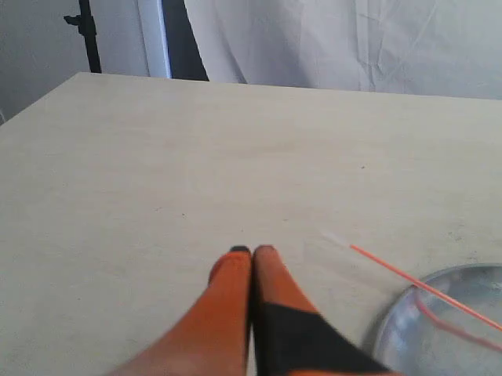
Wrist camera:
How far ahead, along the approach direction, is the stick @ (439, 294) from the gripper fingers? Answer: 15.2 centimetres.
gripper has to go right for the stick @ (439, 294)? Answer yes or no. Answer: Yes.
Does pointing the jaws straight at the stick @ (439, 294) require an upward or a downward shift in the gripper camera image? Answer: Down.
